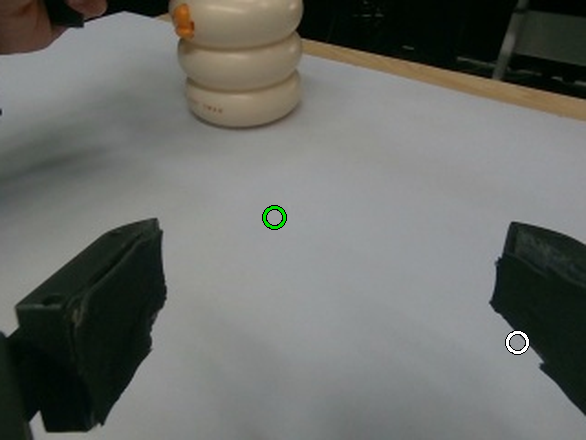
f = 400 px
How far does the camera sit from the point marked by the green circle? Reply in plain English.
Roughly 25.2 centimeters.
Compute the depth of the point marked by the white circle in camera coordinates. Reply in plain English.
I'd estimate 18.6 centimeters.
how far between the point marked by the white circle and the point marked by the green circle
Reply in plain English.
Somewhere around 14.6 centimeters.
